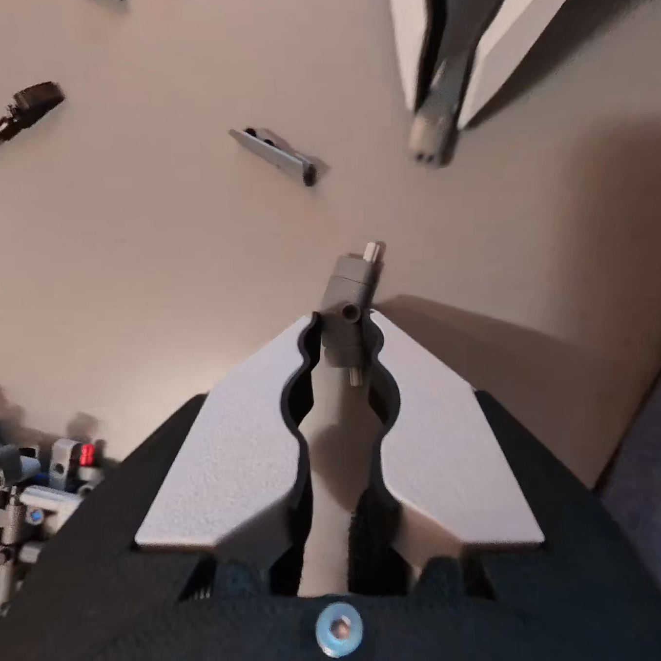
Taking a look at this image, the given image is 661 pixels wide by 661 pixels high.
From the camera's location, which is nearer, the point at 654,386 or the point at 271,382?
the point at 271,382

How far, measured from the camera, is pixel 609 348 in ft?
0.459

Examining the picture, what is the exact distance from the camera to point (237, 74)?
0.165 metres

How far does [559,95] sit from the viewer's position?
0.146m

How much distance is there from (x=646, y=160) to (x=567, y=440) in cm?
10.4

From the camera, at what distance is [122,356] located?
0.557 feet

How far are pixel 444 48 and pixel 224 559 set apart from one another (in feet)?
0.581

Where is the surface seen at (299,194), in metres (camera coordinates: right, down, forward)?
(-0.011, -0.053, 0.160)

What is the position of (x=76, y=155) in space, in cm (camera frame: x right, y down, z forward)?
(-10.6, -7.2, 17.5)

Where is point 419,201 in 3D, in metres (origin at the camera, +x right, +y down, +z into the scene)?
(0.035, -0.048, 0.153)

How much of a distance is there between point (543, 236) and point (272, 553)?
139 mm

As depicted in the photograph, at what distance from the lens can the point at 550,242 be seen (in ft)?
0.475

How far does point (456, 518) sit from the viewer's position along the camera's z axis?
0.208ft

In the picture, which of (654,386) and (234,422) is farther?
(654,386)

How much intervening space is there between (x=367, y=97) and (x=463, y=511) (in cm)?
15.1

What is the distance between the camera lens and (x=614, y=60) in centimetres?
14.3

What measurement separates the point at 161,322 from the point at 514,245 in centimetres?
14.3

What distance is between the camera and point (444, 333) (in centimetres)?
15.0

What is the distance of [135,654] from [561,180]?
6.84 inches

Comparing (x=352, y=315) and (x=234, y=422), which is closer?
(x=234, y=422)

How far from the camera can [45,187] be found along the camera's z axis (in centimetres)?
17.7
